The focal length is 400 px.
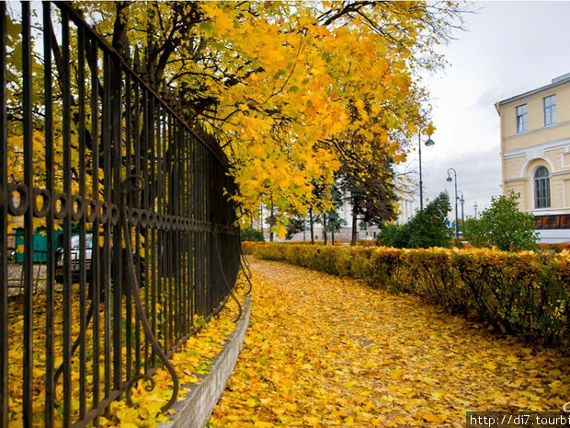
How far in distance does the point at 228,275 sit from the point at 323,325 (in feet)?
5.77

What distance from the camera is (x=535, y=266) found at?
191 inches

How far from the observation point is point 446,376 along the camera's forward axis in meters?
4.23

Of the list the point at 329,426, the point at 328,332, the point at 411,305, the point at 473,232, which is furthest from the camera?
the point at 473,232

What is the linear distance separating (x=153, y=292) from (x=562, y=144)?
114ft

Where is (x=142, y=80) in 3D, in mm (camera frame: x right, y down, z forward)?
(-922, -860, 2588)

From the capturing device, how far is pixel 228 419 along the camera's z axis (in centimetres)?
298

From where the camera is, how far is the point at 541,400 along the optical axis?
11.7ft

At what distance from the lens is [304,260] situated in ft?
56.3

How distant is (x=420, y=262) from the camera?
7946mm

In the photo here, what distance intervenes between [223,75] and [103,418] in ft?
14.8

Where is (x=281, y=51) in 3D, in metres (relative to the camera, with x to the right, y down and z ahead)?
(-0.03, -1.50, 3.68)

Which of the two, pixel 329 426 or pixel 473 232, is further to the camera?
pixel 473 232

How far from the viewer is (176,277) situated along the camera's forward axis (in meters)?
3.40

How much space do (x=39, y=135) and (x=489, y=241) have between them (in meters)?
10.4

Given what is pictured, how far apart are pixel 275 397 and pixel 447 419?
1429mm

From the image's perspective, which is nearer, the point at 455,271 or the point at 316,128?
the point at 316,128

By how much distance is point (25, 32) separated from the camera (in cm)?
142

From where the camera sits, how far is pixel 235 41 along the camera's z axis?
3913mm

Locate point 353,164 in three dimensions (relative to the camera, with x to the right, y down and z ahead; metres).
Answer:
(1.39, -1.01, 8.12)

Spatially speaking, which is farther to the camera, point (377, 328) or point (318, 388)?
point (377, 328)

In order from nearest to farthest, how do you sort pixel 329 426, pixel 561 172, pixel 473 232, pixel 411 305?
pixel 329 426, pixel 411 305, pixel 473 232, pixel 561 172

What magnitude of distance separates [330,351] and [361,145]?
4543mm
